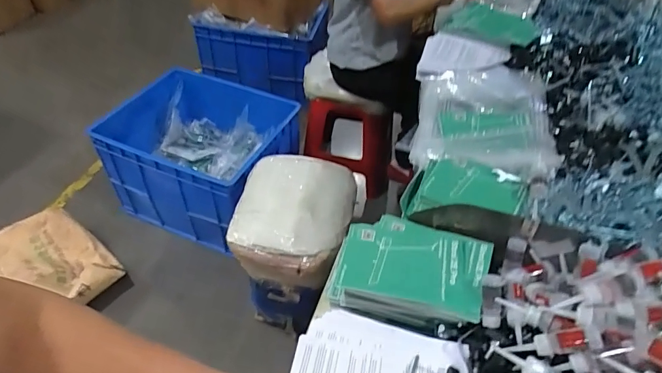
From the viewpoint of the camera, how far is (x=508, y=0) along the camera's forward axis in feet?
4.423

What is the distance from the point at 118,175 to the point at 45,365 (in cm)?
136.9

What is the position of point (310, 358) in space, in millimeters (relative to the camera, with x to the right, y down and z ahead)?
(-30, 247, 631)

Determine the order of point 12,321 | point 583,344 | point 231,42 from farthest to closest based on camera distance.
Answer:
1. point 231,42
2. point 583,344
3. point 12,321

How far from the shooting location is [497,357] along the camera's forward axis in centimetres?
56.6

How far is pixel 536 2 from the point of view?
1.432m

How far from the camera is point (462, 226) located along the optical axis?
69.5 centimetres

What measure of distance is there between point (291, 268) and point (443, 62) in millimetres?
674

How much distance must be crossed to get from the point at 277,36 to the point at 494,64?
1.231 metres

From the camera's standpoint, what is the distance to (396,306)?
25.53 inches

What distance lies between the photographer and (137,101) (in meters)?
1.768

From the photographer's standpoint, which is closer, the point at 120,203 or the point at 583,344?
the point at 583,344

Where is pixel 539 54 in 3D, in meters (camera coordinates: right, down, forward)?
(0.536, -0.339, 1.135)

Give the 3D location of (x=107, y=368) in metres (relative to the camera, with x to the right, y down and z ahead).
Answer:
(-0.196, 0.160, 0.388)

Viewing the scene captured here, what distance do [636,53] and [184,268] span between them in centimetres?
148.3

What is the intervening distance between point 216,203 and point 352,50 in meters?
0.671

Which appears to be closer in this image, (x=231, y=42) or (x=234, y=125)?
(x=234, y=125)

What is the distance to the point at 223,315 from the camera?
59.74 inches

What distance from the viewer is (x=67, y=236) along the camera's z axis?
1.631 m

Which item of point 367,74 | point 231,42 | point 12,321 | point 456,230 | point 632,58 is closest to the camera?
point 12,321

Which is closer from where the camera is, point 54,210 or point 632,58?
point 632,58

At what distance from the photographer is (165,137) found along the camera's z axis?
183.6 cm

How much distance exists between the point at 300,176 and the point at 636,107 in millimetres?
798
